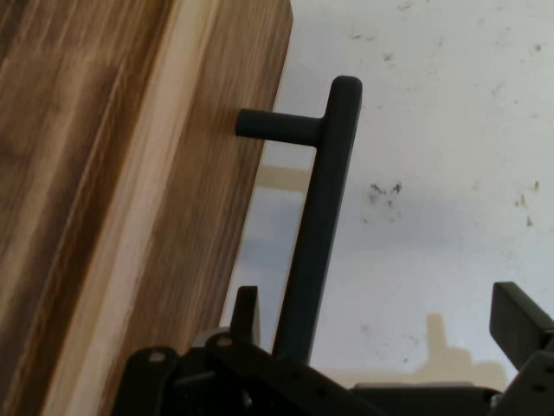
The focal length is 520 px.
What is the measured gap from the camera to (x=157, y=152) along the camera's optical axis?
0.629 feet

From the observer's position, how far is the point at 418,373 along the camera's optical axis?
0.265 m

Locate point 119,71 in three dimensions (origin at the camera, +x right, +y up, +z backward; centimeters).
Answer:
(-5.6, 4.8, -18.7)

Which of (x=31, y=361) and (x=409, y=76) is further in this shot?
(x=409, y=76)

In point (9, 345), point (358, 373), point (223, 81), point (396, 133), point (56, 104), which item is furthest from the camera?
point (396, 133)

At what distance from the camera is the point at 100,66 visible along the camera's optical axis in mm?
187

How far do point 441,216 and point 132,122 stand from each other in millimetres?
176

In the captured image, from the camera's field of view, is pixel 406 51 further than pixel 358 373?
Yes

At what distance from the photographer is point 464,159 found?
29.4cm

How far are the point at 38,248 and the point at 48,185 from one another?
0.069 ft

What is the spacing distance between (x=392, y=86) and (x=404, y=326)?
0.142 meters

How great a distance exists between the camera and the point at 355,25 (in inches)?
13.16

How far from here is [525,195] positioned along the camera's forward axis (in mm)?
281

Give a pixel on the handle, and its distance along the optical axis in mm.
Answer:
(316, 224), 220 mm

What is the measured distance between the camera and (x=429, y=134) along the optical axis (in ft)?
0.992

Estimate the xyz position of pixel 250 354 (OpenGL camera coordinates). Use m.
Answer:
(-0.006, -0.033, -0.120)

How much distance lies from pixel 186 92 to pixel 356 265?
0.140m

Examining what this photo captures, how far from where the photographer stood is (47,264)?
0.168 metres
